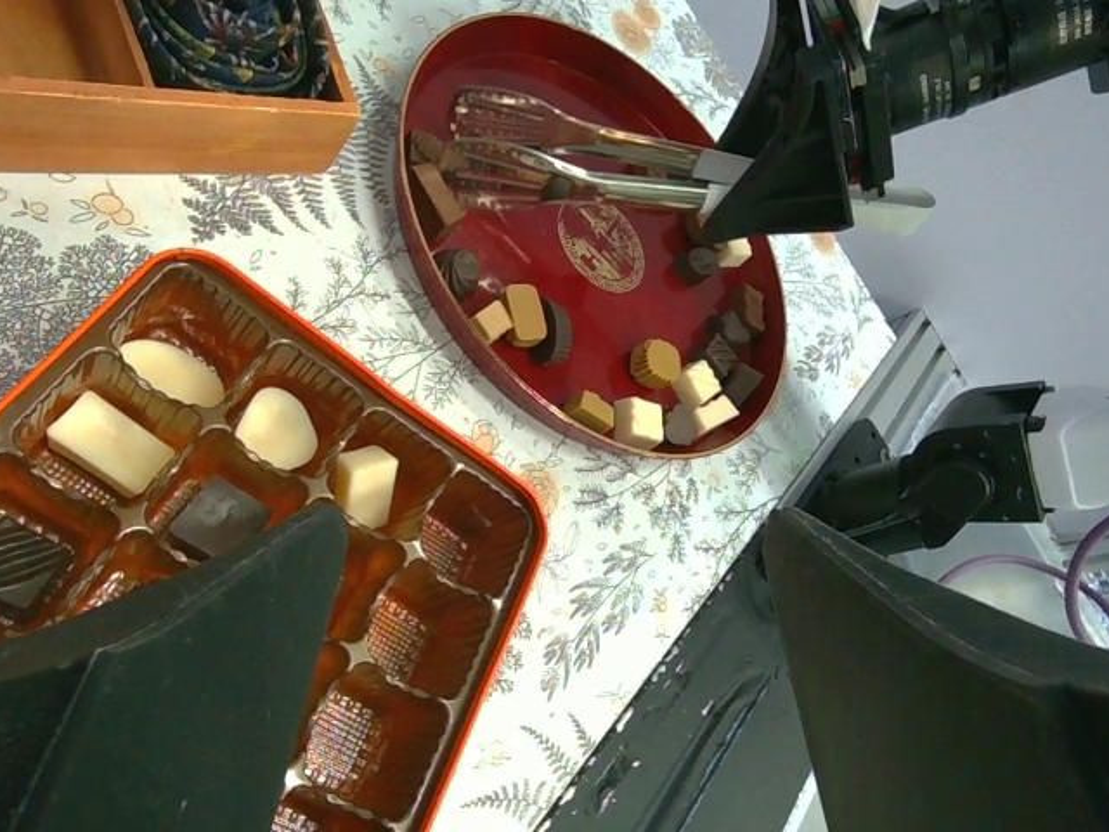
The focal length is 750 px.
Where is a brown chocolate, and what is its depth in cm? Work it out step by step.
Pixel: (553, 351)
Edges: (547, 364), (561, 307)
Apparent size = √((561 - 547)² + (364 - 307)²) = 59 px
True size ≈ 3.2 cm
Distance from the camera = focal length × true size / apparent size = 750 × 3.2 / 59 = 40.7 cm
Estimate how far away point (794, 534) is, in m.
0.130
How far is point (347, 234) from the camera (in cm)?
37.0
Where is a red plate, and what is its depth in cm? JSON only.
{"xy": [522, 52], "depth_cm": 48.7}
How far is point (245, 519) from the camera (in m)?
0.275
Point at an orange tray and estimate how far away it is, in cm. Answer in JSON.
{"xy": [441, 567], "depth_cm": 31.4}
